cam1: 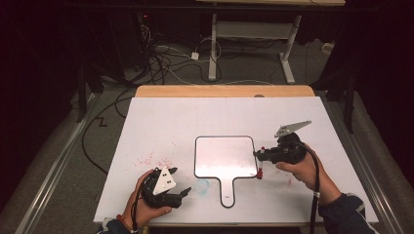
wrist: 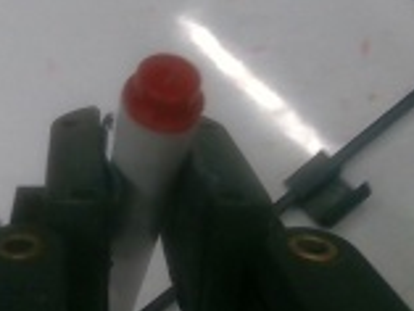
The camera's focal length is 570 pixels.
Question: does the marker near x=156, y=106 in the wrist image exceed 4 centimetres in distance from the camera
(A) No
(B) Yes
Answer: (B) Yes

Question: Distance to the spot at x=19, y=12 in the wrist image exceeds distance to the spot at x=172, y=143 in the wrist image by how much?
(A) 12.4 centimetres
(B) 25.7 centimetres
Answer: (A) 12.4 centimetres

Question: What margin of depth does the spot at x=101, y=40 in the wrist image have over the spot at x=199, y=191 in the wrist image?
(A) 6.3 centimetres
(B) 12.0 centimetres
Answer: (B) 12.0 centimetres

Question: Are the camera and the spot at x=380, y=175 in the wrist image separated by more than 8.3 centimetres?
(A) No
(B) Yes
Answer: (B) Yes

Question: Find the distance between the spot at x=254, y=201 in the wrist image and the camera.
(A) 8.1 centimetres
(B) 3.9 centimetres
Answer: (A) 8.1 centimetres

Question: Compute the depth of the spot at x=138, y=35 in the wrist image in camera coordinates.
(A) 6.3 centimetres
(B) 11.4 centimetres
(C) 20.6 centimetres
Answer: (C) 20.6 centimetres

